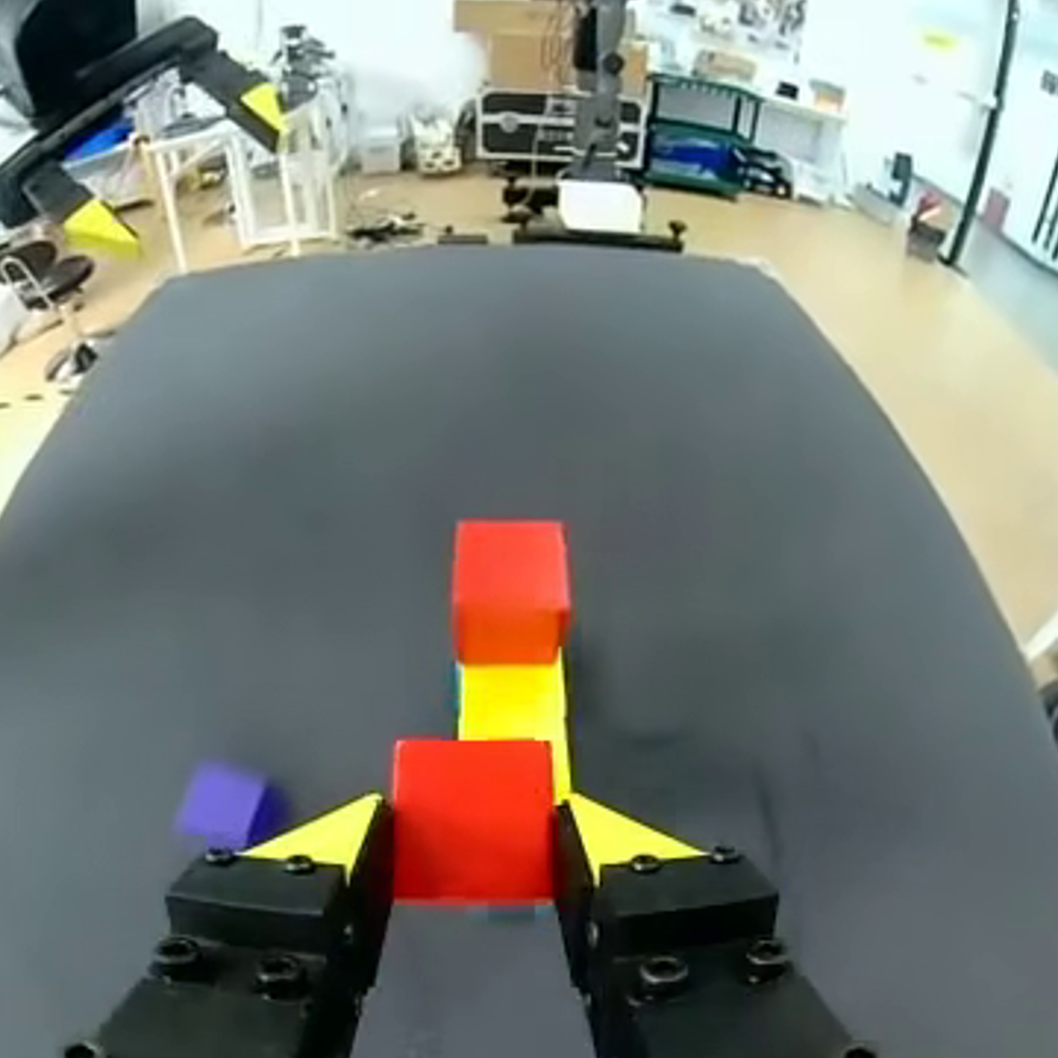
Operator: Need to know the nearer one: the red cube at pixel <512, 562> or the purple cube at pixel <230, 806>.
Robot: red cube
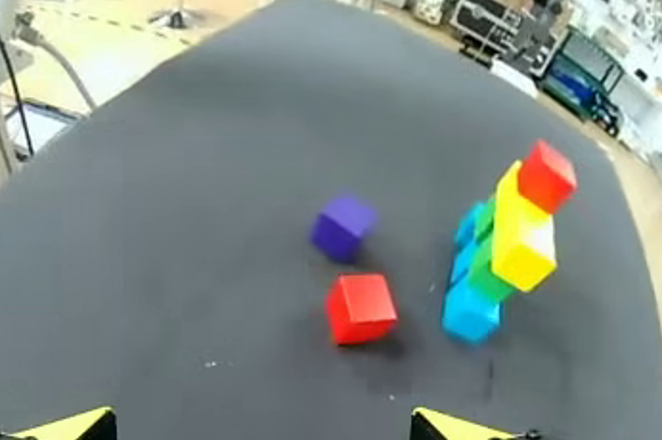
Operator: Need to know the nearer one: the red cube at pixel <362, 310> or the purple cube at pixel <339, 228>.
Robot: red cube
